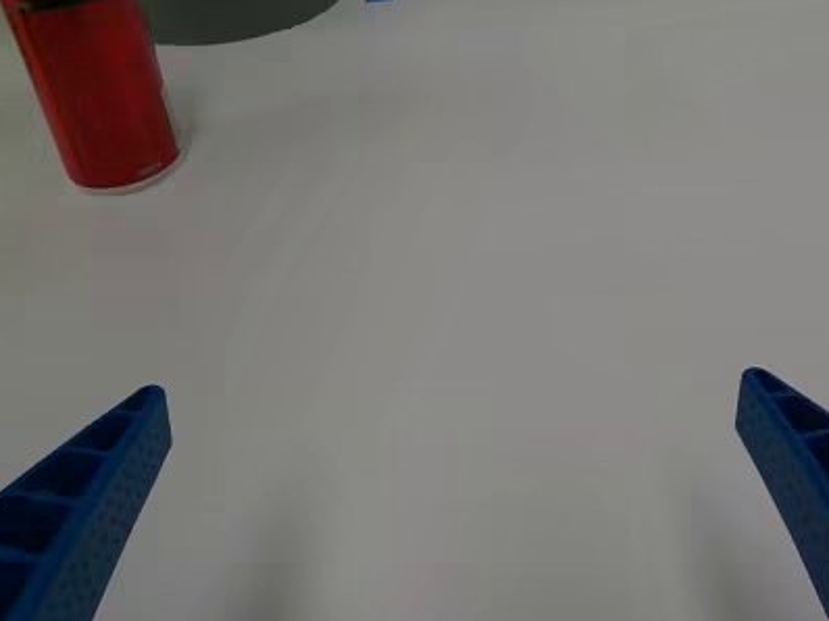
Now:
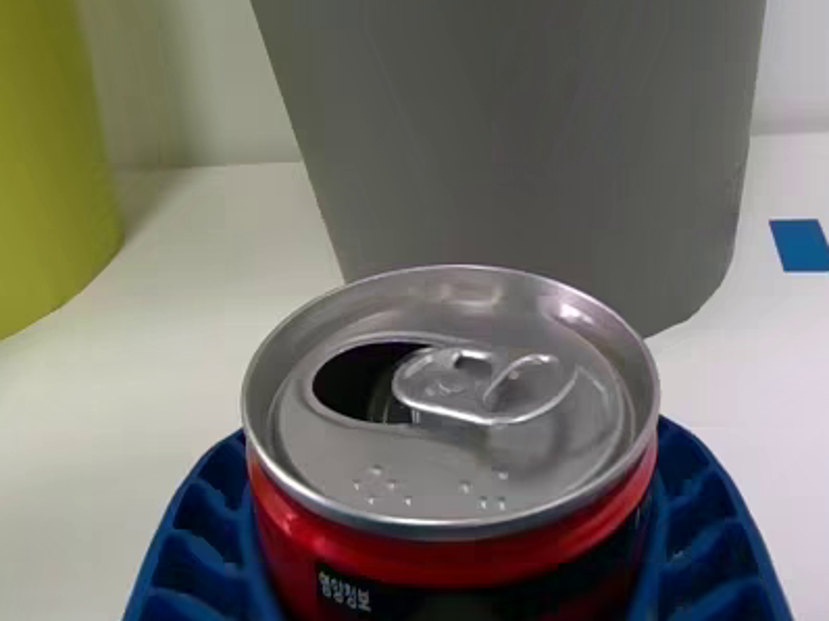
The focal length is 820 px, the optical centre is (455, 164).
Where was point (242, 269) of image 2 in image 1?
hidden
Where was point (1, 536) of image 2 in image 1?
out of view
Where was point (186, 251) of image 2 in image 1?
hidden
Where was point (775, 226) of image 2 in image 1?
out of view
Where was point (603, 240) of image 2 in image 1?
out of view
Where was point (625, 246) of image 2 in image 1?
out of view
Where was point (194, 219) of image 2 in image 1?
out of view
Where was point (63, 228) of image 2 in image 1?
out of view
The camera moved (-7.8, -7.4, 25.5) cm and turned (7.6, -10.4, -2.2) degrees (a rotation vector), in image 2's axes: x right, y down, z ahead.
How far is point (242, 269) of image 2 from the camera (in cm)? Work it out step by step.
Same point in image 1: hidden, so can't triangulate
Depth ~ 34.9 cm
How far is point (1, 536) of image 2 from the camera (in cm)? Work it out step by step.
Same point in image 1: out of view, so can't triangulate
Depth ~ 22.8 cm
